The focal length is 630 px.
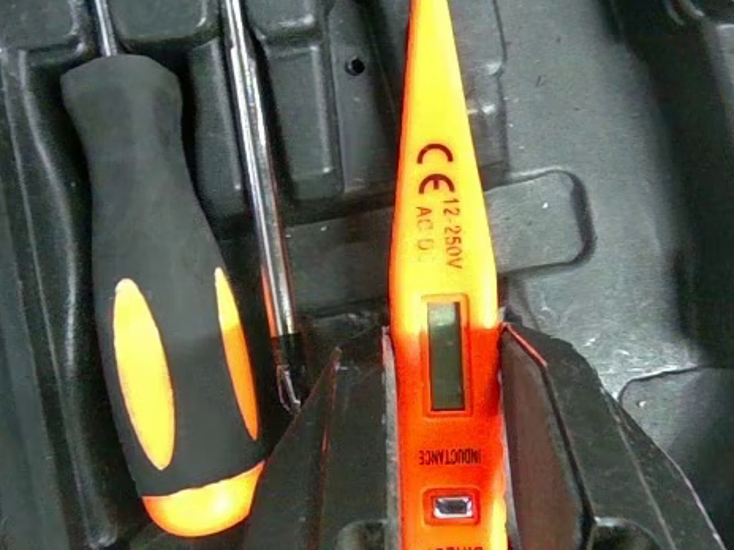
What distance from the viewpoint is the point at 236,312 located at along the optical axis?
0.360 ft

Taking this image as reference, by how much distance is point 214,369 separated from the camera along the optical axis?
0.333ft

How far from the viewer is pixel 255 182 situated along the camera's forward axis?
11.0 centimetres

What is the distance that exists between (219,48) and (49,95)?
3.0cm

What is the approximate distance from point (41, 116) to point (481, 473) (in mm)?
94

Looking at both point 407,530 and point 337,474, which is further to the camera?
point 407,530

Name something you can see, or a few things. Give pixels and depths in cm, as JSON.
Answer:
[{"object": "black-and-orange-handled screwdriver", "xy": [166, 345], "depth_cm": 10.0}]

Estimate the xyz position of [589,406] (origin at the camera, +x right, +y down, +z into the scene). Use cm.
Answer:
(2.6, 1.6, 7.2)

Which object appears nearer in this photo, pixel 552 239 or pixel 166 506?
pixel 166 506

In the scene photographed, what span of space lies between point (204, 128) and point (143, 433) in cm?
5.3

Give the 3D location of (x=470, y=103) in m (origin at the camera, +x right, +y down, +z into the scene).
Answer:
(0.018, -0.029, 0.108)

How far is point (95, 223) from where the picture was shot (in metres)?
0.105

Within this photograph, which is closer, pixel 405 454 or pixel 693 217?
pixel 405 454

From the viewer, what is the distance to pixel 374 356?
0.089 metres

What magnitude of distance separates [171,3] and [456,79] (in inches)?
2.00

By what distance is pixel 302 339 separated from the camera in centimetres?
10.7

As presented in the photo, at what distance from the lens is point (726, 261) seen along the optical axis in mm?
114

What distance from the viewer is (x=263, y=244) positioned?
0.108 metres
